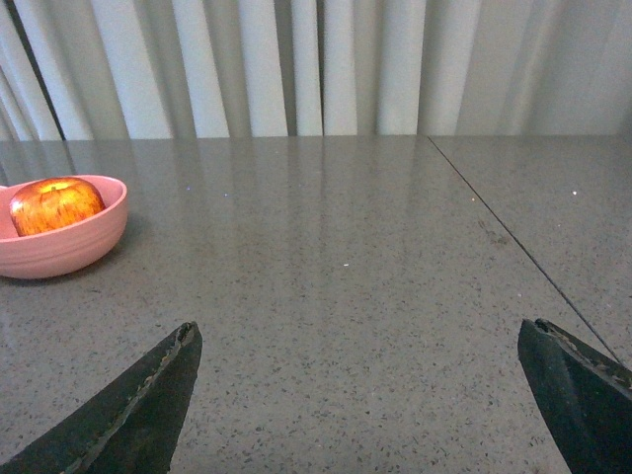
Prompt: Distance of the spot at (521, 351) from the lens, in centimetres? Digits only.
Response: 10.0

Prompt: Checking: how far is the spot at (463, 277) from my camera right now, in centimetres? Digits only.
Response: 33.1

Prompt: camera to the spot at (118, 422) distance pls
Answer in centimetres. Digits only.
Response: 6.6

